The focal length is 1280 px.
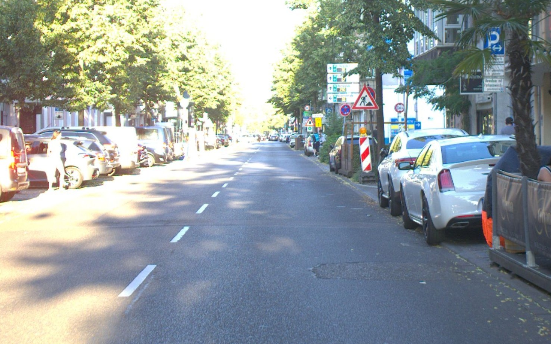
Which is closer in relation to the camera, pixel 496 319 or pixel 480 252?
pixel 496 319

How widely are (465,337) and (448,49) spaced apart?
38666mm

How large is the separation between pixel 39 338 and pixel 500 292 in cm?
505

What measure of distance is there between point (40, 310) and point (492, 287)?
4.65 metres

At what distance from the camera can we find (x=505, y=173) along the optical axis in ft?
48.5

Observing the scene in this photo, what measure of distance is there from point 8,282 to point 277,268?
121 inches

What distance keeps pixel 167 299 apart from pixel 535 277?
3713mm

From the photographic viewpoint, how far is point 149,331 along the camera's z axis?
10.0m

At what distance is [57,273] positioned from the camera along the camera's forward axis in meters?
14.3

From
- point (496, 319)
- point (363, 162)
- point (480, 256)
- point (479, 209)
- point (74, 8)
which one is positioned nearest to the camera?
point (496, 319)

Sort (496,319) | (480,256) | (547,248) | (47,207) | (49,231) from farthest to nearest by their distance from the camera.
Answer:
(47,207) → (49,231) → (480,256) → (547,248) → (496,319)

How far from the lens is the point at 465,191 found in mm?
17495

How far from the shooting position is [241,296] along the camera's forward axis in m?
12.2

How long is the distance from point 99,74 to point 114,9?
9.68 feet

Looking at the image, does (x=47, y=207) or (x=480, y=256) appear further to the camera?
(x=47, y=207)

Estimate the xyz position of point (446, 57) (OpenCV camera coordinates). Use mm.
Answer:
(6047, -4048, 45387)

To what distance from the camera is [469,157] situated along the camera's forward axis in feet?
59.0

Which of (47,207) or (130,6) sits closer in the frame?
(47,207)

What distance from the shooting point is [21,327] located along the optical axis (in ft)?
33.4

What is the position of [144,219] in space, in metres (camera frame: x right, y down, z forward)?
(-2.36, 0.84, 23.09)

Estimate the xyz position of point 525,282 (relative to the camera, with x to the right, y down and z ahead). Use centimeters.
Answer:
(258, 113, 1325)

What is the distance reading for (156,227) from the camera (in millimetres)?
20965

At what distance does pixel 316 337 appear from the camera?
9685mm
